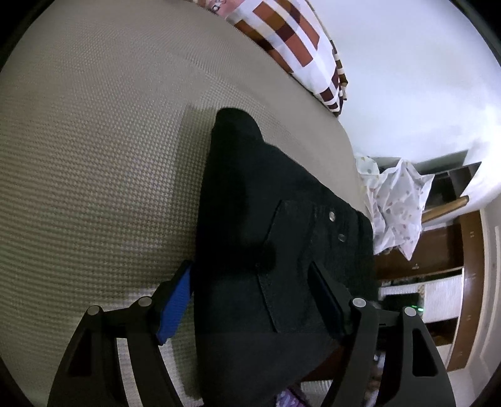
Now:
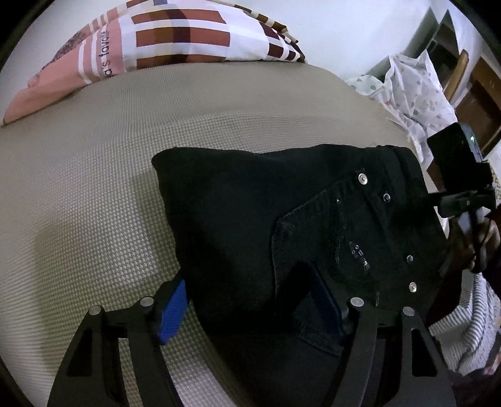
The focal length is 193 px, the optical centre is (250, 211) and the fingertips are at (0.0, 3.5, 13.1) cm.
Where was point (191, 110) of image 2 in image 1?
[253, 91]
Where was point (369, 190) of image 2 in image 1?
[333, 226]
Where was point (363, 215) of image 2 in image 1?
[324, 239]
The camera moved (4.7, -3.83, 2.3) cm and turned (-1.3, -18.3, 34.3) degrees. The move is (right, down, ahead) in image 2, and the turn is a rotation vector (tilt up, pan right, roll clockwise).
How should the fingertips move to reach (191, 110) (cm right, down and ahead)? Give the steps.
In image 1: (253, 91)
Lens distortion: large, but it mostly cancels out here
Corrected for the turn = (253, 91) rotated by (1.3, 18.3, -34.3) degrees = (241, 87)
Parallax in x = 241 − 191 = 50 px
Pixels from centre = 241 − 250 = -9 px
Depth = (focal length × move right − pixels from centre × move ahead) ÷ parallax = (193 × 4.7 − (-9) × 2.3) ÷ 50 = (907.1 − (-20.7)) ÷ 50 = 927.8 ÷ 50 = 18.6 cm
Right of the camera ≈ -6.5 cm
Down from the camera ≈ -11.1 cm
Offset = (right, down, depth) − fingertips = (-6.5, -11.1, 18.6) − (0.0, 3.5, 13.1) = (-6.5, -14.6, 5.5) cm
Is that point where the fingertips would close? no
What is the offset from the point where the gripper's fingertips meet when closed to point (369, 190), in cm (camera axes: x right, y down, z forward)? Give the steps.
In image 1: (333, 226)
Lens distortion: too large to triangulate
Depth by eye ≈ 13.5 cm
Right of the camera ≈ 9.6 cm
Down from the camera ≈ -1.7 cm
Offset = (right, down, depth) − fingertips = (9.6, -1.7, 13.5) − (0.0, 3.5, 13.1) = (9.6, -5.2, 0.4) cm
Is that point where the fingertips would close? no
